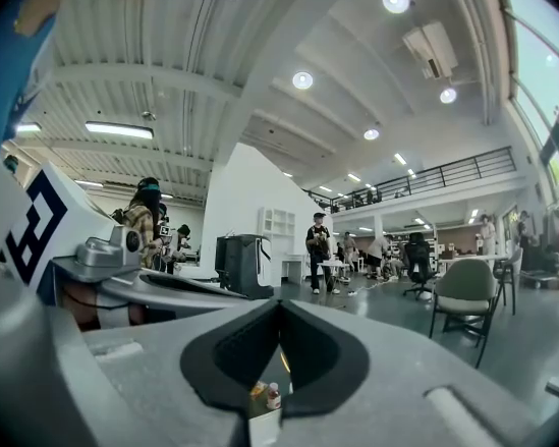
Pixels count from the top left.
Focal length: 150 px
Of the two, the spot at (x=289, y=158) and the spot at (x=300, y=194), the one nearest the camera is the spot at (x=300, y=194).
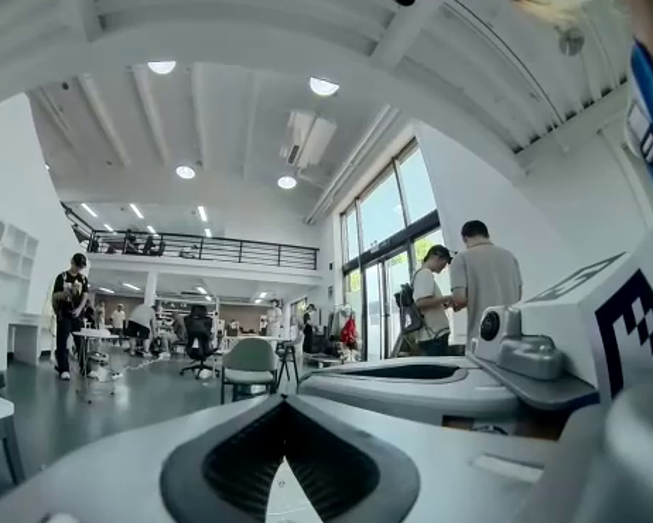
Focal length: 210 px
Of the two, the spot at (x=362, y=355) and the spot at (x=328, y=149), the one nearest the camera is the spot at (x=362, y=355).
